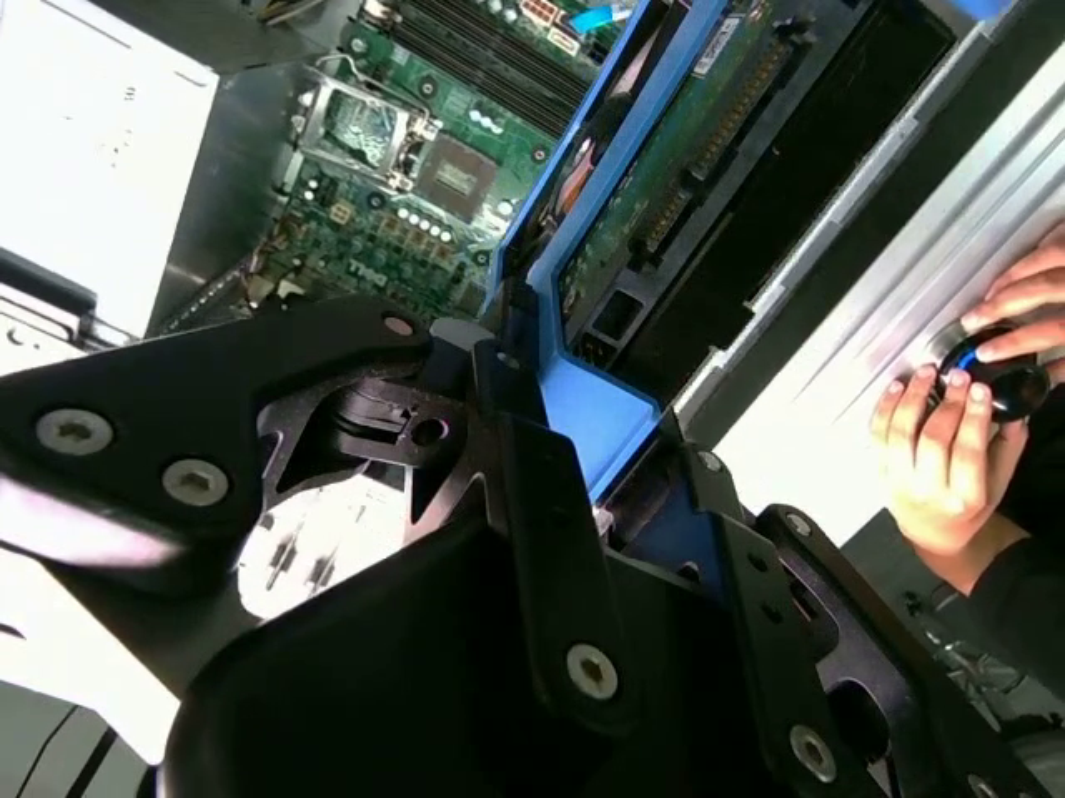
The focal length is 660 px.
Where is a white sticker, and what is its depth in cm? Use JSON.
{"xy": [729, 25], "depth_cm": 12.9}
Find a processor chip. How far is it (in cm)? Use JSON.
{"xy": [456, 175], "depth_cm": 40.0}
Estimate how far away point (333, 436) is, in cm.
10.5
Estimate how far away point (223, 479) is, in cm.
6.9
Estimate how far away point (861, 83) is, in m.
0.109
